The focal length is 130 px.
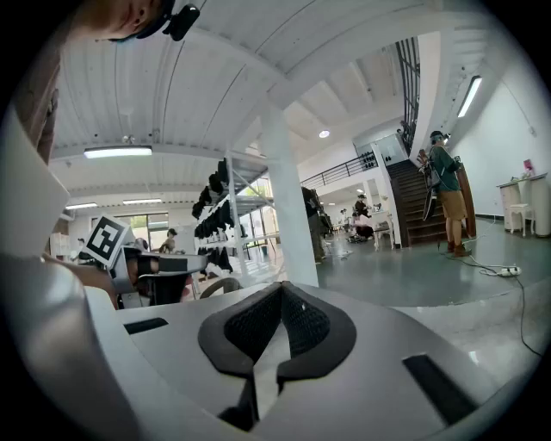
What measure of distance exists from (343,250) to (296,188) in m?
2.342

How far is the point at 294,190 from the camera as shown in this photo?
1260mm

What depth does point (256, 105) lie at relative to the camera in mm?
1463

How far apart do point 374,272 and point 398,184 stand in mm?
1664

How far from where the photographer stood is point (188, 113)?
129.3 centimetres

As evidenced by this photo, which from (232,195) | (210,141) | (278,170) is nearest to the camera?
(232,195)

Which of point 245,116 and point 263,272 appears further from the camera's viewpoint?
point 245,116

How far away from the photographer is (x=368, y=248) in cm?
251.4

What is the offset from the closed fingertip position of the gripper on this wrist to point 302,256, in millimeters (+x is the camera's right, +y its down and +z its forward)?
(206, 287, 1097)

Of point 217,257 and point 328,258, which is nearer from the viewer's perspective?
point 217,257

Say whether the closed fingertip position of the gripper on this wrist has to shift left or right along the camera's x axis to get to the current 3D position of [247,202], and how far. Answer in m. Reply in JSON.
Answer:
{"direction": "left", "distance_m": 0.373}

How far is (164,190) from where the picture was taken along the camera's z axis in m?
3.059

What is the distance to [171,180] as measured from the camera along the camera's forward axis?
298.7 cm

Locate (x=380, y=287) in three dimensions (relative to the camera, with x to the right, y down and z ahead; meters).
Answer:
(0.998, 0.672, 1.036)

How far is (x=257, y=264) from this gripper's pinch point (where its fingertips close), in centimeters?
180.0

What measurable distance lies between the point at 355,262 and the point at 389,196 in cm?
137.4

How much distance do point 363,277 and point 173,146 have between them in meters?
3.547

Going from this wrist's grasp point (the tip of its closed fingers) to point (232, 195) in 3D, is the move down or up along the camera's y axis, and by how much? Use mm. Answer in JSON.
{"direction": "up", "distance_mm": 270}

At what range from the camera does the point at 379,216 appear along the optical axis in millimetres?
2391

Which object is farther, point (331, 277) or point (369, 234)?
point (369, 234)

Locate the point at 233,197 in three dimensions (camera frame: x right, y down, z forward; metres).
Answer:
(-0.406, -0.194, 1.058)

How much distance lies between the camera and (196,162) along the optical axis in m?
2.651

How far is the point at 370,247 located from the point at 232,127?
360.9 cm

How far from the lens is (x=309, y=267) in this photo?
1247mm

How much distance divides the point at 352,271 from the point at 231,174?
1903 millimetres

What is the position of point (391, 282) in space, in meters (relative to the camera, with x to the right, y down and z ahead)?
(1.134, 0.647, 1.032)

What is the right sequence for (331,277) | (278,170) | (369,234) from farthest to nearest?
(369,234) > (331,277) > (278,170)
